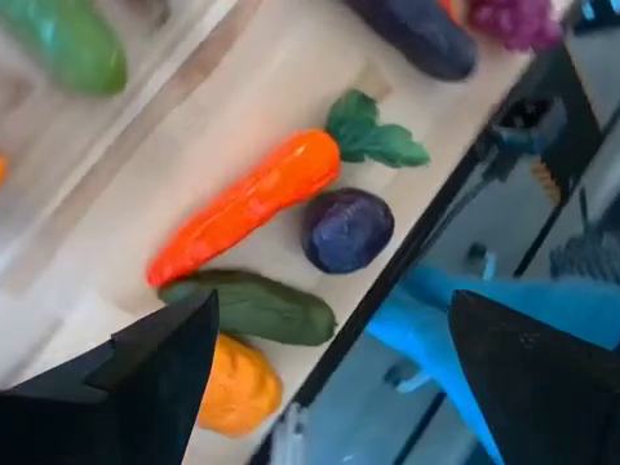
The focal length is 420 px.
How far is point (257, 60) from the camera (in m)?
0.268
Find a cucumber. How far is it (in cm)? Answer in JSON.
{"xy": [257, 308], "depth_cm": 27.6}
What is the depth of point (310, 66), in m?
0.287
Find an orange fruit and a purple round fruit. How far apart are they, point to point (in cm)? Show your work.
Orange fruit: at (233, 386), depth ≈ 25.6 cm
Purple round fruit: at (349, 231), depth ≈ 28.0 cm
Gap in the image plane ≈ 12.0 cm
Depth gap = 28.0 − 25.6 = 2.4 cm
Total distance = √(gap in the image plane² + depth gap²) = √(12.0² + 2.4²) = 12.2 cm
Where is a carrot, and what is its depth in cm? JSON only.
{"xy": [244, 206], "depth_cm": 23.4}
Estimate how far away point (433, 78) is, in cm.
34.4
